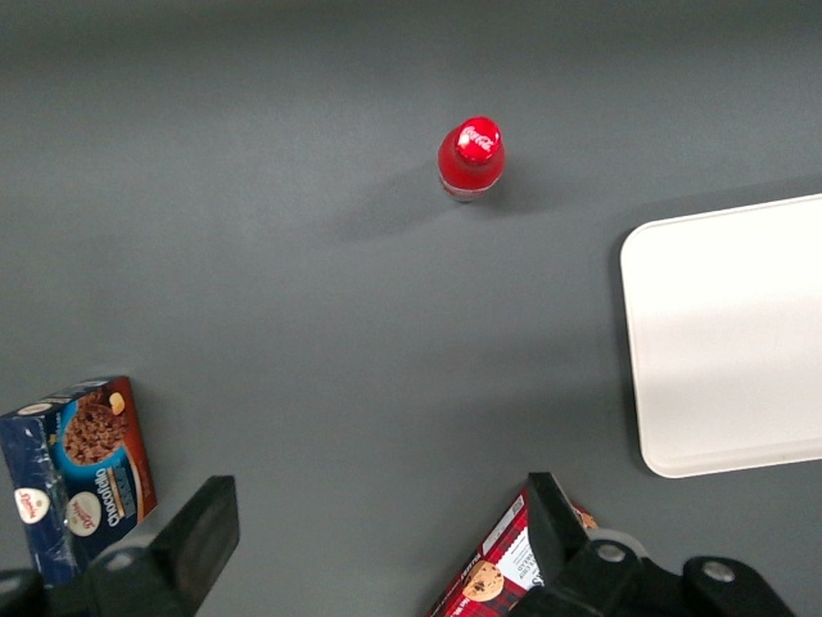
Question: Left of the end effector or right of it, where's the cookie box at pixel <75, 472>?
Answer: My answer: left.

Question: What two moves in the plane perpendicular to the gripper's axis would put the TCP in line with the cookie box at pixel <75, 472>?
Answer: Go 30.1 centimeters to the left and 14.1 centimeters down.

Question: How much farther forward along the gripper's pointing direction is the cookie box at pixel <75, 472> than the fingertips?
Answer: 27.8 centimeters from the fingertips.

